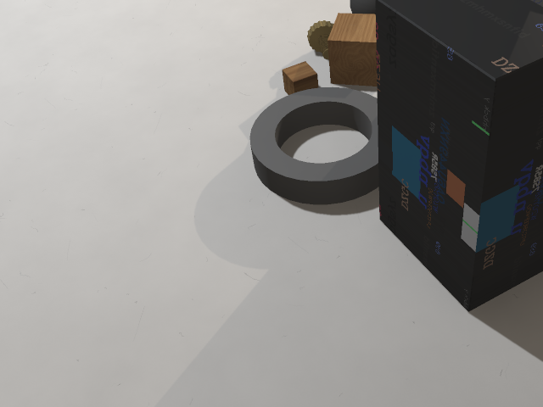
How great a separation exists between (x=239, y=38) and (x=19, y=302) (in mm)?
349

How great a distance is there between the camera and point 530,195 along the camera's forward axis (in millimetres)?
414

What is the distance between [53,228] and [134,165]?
0.281ft

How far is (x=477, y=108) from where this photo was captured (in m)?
0.36

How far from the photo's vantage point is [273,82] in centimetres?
66.6

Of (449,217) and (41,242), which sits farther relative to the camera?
(41,242)

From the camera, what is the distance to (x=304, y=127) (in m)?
0.61

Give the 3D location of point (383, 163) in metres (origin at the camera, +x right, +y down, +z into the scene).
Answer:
(0.074, -0.027, 0.484)

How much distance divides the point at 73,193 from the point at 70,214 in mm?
24

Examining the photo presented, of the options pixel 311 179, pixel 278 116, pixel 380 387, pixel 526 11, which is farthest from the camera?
pixel 278 116

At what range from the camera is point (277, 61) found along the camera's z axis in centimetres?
69.0

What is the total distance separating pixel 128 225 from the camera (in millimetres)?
555

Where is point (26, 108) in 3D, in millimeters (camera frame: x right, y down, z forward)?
(-228, -88, 682)

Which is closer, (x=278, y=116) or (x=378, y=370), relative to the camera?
(x=378, y=370)

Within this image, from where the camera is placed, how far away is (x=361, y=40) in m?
0.62

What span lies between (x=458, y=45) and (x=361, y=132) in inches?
9.42

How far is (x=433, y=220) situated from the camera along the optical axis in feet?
1.48
